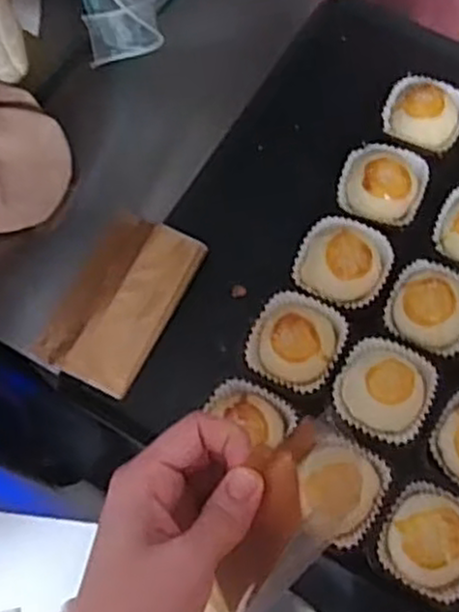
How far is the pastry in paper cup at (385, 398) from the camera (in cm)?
52.2
